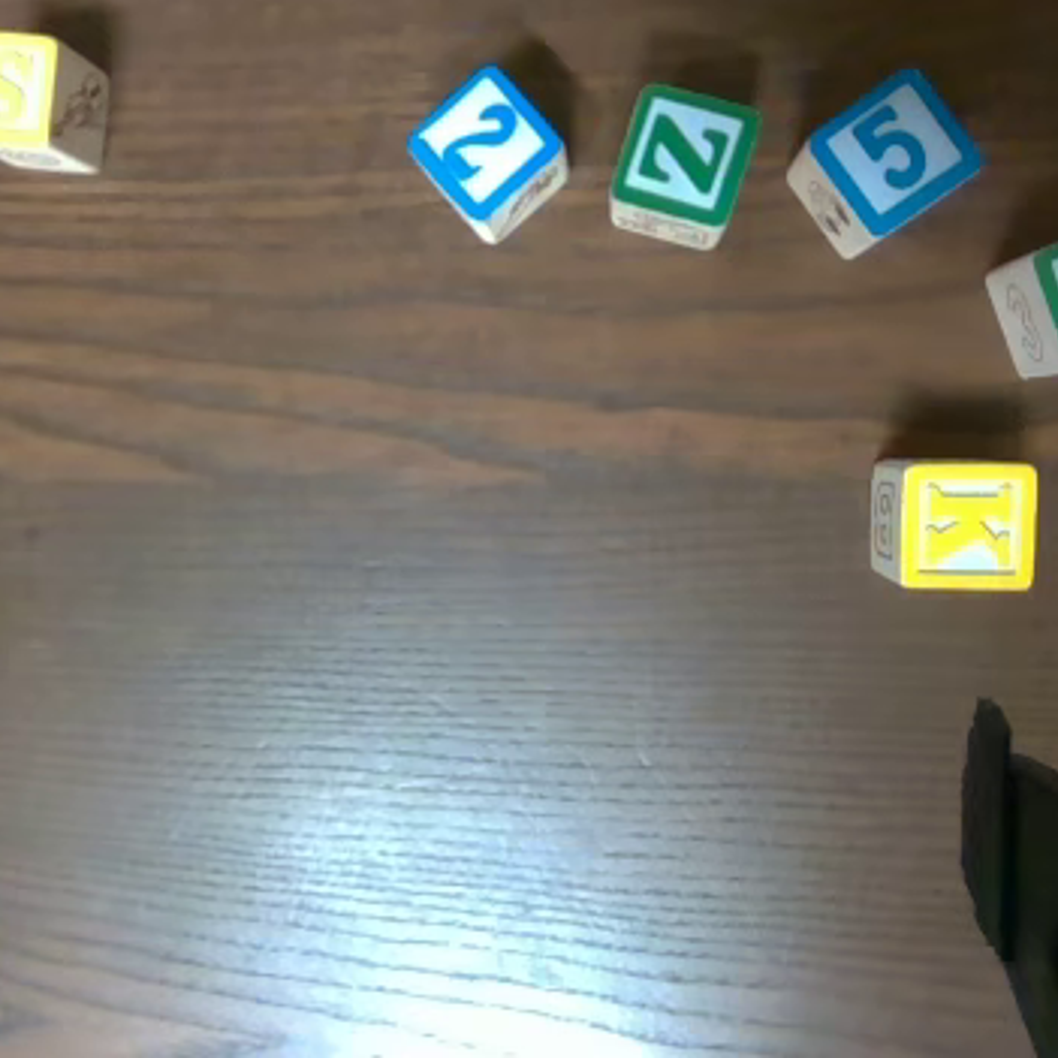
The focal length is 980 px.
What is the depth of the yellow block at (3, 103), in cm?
26.2
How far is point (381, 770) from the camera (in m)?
0.296
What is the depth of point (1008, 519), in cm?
23.1
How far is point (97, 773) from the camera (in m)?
0.312
